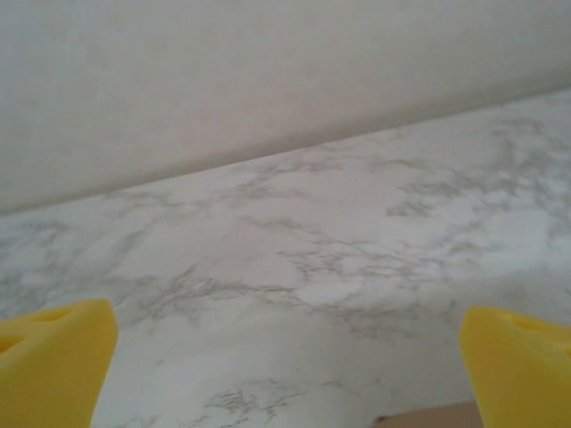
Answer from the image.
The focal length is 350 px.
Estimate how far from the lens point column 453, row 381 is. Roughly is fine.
0.33 m
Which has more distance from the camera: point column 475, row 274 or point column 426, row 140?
point column 426, row 140
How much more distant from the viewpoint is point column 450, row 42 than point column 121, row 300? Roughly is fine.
0.11 m
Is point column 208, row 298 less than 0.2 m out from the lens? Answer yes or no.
no
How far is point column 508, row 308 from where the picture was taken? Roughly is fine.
0.38 m
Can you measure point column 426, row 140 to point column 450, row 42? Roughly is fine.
0.15 m
